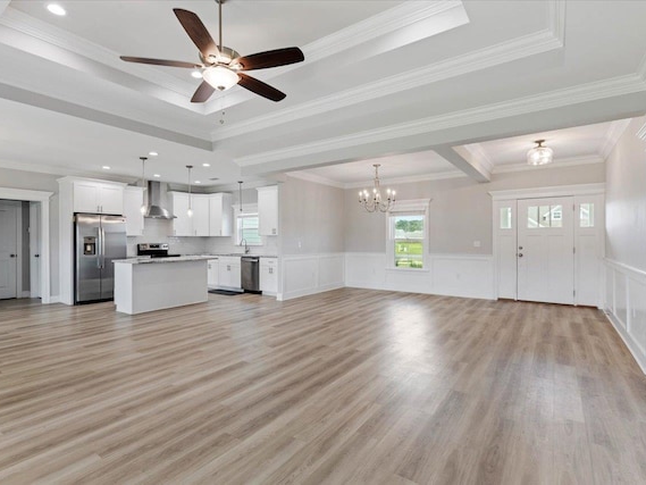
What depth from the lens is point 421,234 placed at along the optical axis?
322 inches

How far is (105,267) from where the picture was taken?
722 centimetres

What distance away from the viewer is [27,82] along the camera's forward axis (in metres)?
3.32

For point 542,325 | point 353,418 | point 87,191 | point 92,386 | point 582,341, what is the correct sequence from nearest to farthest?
point 353,418 → point 92,386 → point 582,341 → point 542,325 → point 87,191

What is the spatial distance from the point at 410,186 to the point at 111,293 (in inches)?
277

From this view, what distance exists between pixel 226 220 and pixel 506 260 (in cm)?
662

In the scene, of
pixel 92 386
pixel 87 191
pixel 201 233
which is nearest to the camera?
pixel 92 386

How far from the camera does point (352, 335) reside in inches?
179

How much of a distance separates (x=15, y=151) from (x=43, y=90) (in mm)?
3063

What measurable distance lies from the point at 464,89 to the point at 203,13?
2361 millimetres

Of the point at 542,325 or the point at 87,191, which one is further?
the point at 87,191

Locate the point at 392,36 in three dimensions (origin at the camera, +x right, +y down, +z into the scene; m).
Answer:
(0.55, -1.63, 2.76)

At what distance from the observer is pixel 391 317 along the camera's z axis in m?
5.60

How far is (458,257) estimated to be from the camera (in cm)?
762

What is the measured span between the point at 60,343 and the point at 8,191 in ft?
13.1

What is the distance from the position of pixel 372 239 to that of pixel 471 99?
5.50m

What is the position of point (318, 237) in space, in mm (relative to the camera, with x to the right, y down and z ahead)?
(-109, -110, 8390)

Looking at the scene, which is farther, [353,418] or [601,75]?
[601,75]

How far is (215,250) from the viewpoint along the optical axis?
955cm

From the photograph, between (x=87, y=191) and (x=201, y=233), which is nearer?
(x=87, y=191)

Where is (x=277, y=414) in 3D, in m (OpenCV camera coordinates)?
(-0.33, 1.24, 2.51)

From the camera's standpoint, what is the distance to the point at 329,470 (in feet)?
6.23

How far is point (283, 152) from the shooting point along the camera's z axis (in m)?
5.47
